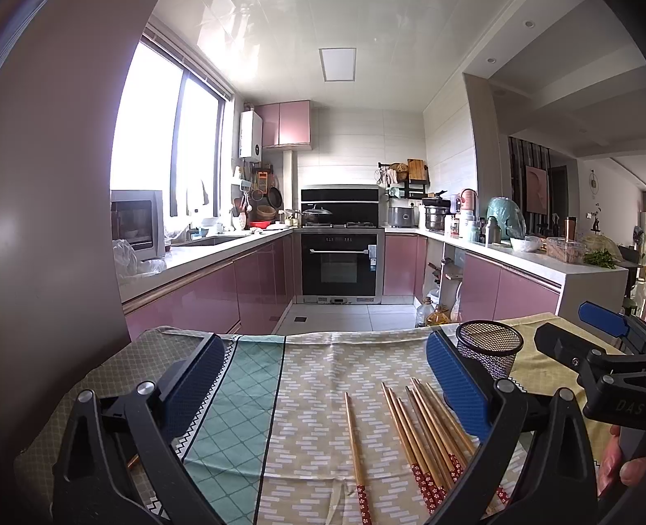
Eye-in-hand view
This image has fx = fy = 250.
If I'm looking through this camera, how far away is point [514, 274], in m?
around 0.832 meters
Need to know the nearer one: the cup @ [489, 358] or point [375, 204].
the cup @ [489, 358]
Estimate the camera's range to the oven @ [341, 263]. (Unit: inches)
around 98.3 inches
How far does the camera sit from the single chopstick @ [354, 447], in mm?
around 205 millimeters
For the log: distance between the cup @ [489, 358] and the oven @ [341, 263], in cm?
around 229.0 centimeters
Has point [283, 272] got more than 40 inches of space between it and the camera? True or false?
true
